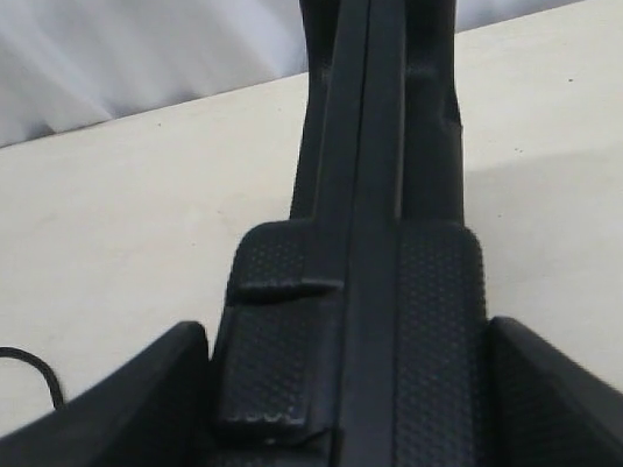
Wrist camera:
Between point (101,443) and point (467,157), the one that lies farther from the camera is point (467,157).
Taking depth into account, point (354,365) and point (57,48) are 538 millimetres apart.
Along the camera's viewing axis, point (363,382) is 98 millimetres out.
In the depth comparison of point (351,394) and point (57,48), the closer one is point (351,394).
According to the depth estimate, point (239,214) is 463 millimetres from the camera.
